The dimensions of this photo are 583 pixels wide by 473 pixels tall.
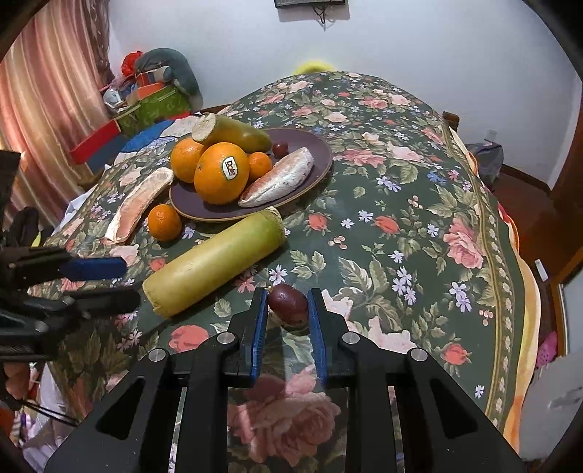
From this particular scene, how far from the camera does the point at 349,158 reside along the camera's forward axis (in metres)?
0.254

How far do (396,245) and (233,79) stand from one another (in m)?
1.639

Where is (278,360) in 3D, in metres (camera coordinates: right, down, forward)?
(-0.003, 0.070, 0.121)

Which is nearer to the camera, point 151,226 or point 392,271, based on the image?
point 392,271

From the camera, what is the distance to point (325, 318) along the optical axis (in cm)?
9.3

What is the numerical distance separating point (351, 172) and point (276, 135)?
0.132 m

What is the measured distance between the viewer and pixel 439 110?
1.004 meters

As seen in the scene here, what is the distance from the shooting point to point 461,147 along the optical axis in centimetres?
37.6

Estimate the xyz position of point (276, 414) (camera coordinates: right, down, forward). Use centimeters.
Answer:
(-0.5, 9.6, 9.8)

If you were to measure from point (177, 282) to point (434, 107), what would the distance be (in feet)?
5.277

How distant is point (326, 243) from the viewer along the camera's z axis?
173 mm

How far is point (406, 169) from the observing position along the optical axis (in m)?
0.229

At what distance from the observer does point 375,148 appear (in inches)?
11.03

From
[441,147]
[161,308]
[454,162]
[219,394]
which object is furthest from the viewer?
[441,147]

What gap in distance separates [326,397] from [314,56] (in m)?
1.525

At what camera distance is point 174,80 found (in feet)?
3.899

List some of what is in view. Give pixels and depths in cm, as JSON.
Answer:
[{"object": "small red date", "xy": [287, 305], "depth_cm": 11.7}, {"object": "peeled pomelo wedge", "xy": [280, 177], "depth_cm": 20.4}, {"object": "small tangerine", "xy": [259, 166], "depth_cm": 22.4}, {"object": "floral cloth", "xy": [400, 203], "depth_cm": 20.1}]

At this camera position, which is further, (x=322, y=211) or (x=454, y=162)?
(x=454, y=162)
